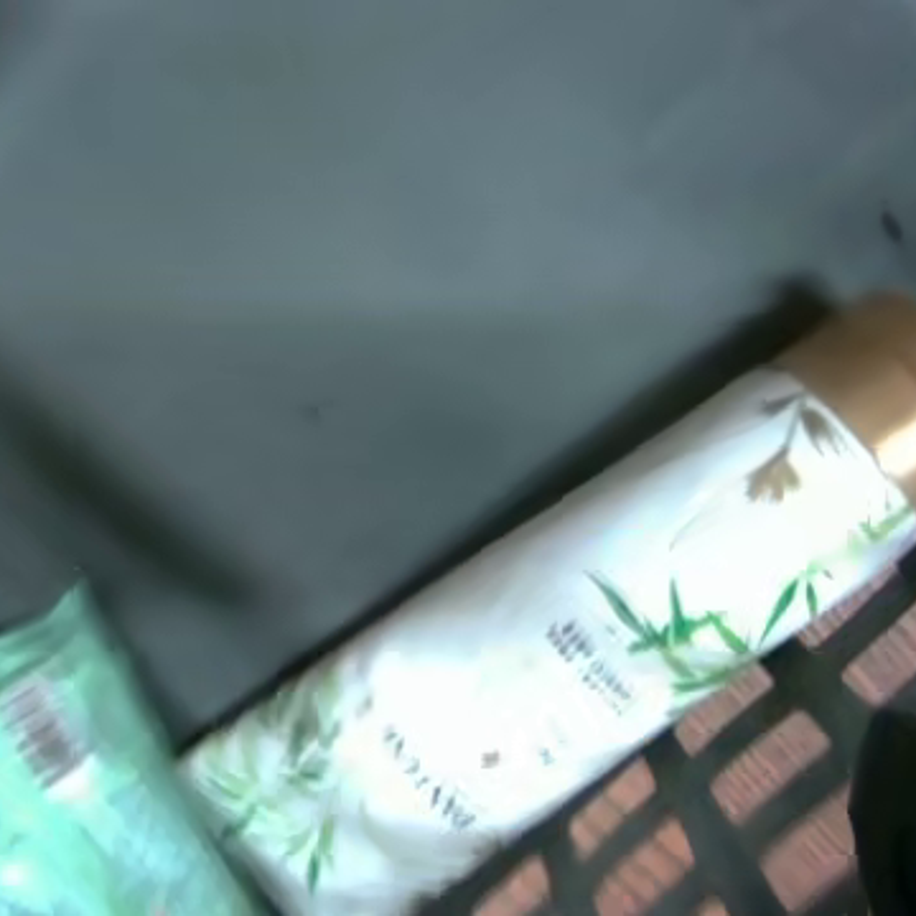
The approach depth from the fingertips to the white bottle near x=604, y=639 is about 8 cm.
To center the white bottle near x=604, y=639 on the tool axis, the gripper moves 5 cm right and 4 cm down.
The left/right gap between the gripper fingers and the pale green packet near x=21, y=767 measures 10 cm left.
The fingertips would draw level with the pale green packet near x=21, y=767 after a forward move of 8 cm.
